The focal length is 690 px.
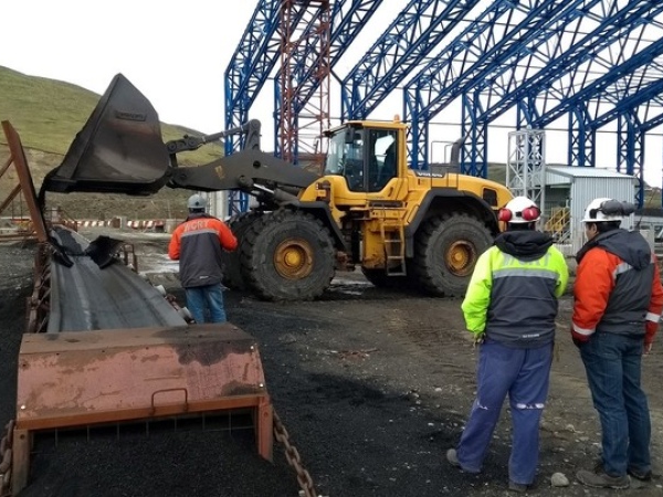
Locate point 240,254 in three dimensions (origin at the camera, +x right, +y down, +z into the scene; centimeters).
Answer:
(-133, 9, 1006)

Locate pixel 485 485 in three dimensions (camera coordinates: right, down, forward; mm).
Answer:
(888, 1368, 4032)

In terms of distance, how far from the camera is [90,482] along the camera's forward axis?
3.14 m

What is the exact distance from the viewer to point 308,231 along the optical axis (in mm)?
10120

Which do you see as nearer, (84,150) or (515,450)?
(515,450)

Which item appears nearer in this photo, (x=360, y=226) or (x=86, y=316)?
(x=86, y=316)

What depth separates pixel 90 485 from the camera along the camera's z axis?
313cm

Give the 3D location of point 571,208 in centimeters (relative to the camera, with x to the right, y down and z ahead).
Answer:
(774, -130, 2263)

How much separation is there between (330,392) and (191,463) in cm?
253

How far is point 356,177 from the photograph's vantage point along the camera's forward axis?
10.8 meters

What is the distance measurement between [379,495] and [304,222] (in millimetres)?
6545

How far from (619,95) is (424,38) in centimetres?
1318

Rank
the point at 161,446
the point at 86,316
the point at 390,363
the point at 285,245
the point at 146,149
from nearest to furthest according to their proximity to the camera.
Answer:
the point at 161,446
the point at 86,316
the point at 390,363
the point at 146,149
the point at 285,245

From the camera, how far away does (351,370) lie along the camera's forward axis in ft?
21.5

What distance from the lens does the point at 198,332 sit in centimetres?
360

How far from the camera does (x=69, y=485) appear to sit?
3087mm

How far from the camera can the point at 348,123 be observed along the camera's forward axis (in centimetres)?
1048

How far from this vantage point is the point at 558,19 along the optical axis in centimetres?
2317

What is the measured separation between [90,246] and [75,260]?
795mm

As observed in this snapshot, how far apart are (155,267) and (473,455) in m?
13.0

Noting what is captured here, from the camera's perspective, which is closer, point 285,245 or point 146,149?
point 146,149

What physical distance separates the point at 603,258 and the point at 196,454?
2.47m

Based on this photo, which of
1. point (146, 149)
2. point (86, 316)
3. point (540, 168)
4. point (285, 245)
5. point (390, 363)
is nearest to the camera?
point (86, 316)
